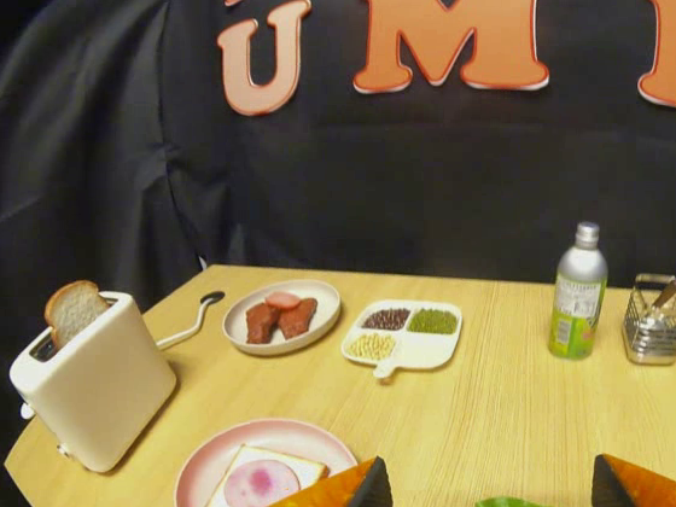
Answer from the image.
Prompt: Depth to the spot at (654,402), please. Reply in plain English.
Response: Close to 30.2 cm.

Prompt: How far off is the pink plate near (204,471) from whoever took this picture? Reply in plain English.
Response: It's roughly 34.5 cm from the lens.

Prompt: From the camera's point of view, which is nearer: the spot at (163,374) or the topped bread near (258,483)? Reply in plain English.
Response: Closer: the topped bread near (258,483)

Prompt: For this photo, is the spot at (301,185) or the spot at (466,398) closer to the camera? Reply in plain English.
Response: The spot at (466,398) is nearer.

